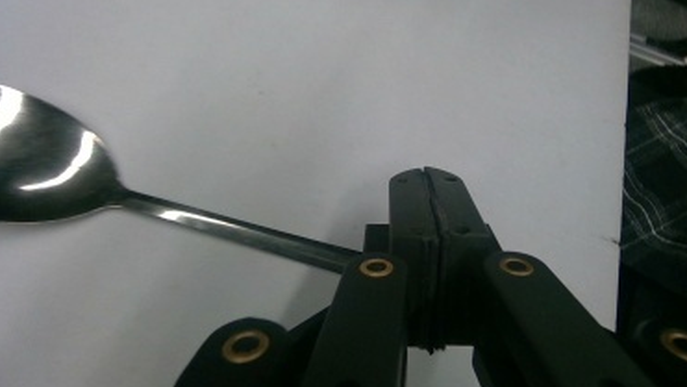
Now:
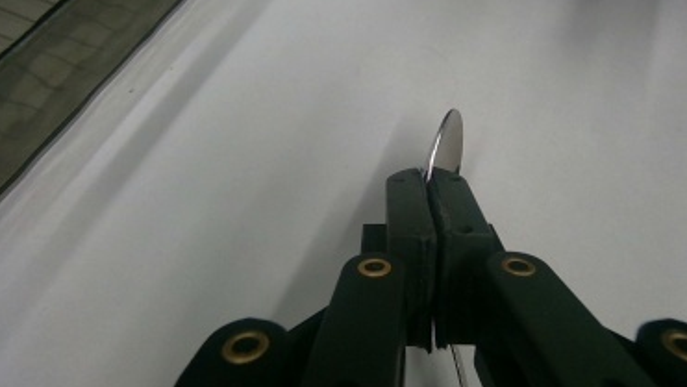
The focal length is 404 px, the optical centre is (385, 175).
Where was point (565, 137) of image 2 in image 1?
[382, 27]
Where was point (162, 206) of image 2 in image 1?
out of view
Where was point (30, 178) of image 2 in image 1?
out of view
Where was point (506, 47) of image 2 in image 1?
out of view
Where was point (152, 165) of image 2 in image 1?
out of view
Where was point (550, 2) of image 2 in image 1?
out of view
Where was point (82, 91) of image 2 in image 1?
out of view
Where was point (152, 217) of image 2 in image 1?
out of view
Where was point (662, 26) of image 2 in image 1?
out of view
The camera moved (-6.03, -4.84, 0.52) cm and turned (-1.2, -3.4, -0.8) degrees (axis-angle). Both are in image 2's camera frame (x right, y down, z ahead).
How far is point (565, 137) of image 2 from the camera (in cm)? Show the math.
Same point in image 1: (382, 27)
Lens distortion: small
Corrected for the turn = (382, 27) rotated by (1.2, 3.4, 0.8) degrees = (408, 17)
Parallax in x = 408 - 565 = -157 px
Pixels from centre = 408 - 385 = 23 px
Depth = (focal length * move right - pixels from centre * move ahead) / parallax = (404 * (-6.03) - 23 * 0.52) / (-157) = (-2436.12 - 11.96) / (-157) = -2448.08 / (-157) = 15.6 cm
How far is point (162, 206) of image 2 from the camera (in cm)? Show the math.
Same point in image 1: out of view, so can't triangulate
Depth by eye ~ 12.7 cm
